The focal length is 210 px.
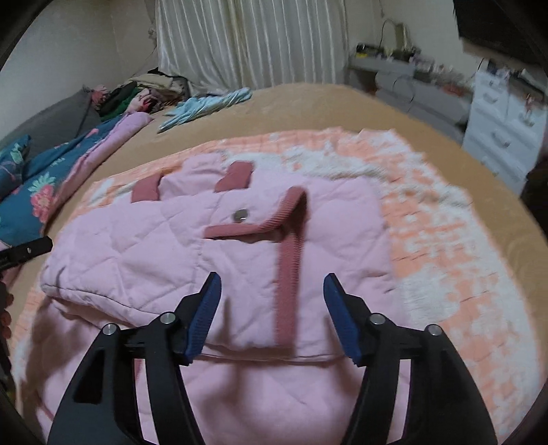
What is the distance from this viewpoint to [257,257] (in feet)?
0.55

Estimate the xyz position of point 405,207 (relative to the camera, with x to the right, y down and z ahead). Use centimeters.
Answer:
(19.5, -2.5, 26.4)

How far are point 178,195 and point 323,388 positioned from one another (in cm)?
34.4

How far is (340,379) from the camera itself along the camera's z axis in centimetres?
12.0

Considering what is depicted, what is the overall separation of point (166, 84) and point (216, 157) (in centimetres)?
197.5

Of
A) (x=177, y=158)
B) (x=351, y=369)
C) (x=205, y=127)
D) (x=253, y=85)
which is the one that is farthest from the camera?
(x=253, y=85)

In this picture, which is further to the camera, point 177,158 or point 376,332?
point 177,158

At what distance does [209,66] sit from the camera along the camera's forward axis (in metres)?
1.84

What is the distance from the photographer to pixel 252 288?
15.6 cm

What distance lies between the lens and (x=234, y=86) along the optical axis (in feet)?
6.78

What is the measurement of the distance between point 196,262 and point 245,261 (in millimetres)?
45

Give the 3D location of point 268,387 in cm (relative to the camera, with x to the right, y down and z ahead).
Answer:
(-0.3, 12.4, 12.5)

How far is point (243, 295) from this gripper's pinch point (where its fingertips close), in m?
0.04

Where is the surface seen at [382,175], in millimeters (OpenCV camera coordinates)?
(182, -81, 307)

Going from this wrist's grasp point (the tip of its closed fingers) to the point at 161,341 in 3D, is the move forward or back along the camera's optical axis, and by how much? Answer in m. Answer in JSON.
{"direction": "back", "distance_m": 0.072}

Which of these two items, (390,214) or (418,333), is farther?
(390,214)

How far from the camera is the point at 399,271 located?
0.20m

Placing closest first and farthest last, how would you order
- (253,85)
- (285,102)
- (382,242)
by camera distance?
(382,242)
(285,102)
(253,85)

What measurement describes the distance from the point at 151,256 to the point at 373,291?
20.2 cm

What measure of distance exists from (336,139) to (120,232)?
1.444 feet

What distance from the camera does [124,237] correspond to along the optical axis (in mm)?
196

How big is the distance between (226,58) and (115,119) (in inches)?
61.46

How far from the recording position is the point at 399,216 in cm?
25.4

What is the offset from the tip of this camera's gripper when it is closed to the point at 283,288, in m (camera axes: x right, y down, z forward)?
(0.007, 0.011, 0.025)

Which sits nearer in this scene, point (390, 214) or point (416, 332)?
point (416, 332)

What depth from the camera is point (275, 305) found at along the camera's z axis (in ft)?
0.48

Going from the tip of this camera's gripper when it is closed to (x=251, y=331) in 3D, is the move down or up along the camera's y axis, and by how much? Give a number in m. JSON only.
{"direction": "down", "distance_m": 0.038}
